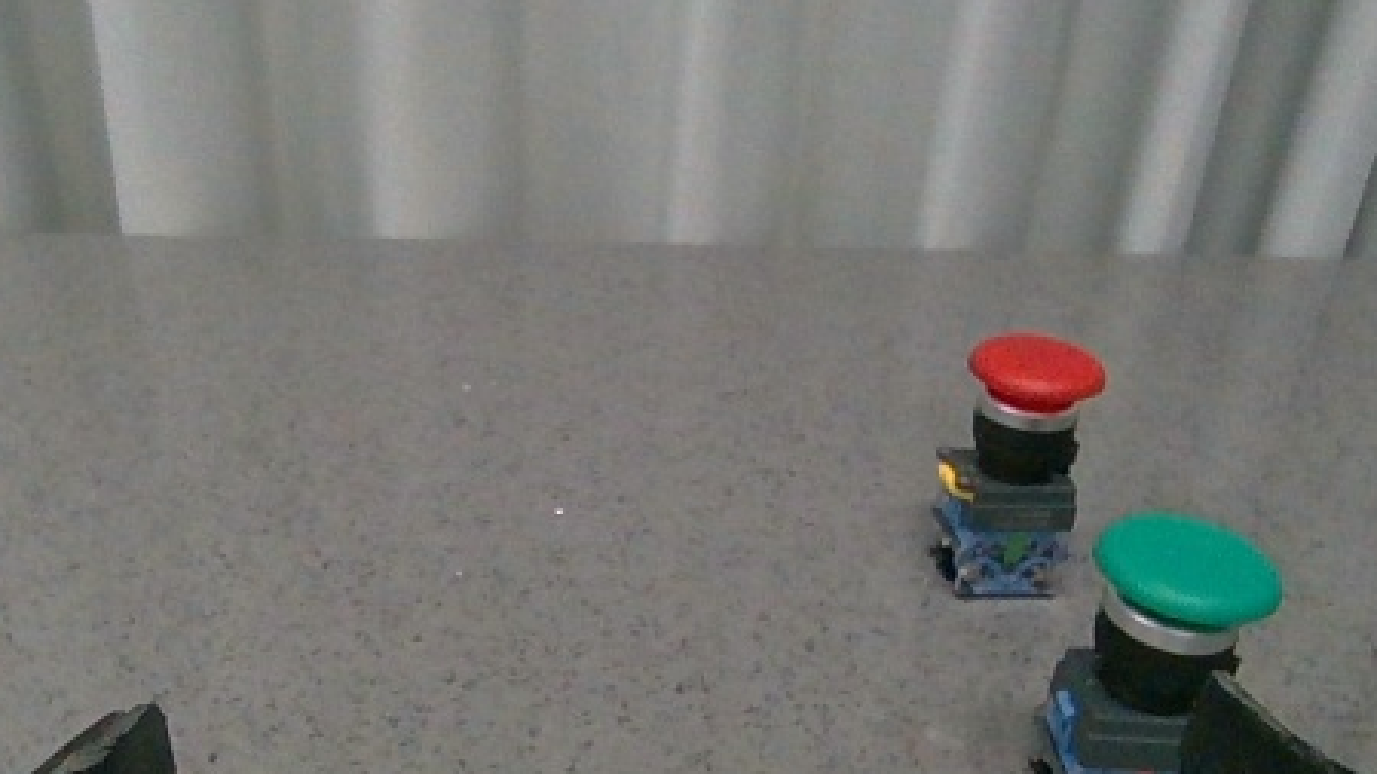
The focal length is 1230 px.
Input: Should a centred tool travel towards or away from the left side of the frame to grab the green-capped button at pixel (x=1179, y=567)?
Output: away from
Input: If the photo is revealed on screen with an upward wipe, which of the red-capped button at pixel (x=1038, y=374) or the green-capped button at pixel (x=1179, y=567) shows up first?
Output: the green-capped button
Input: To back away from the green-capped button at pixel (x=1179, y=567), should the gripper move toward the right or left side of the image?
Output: left
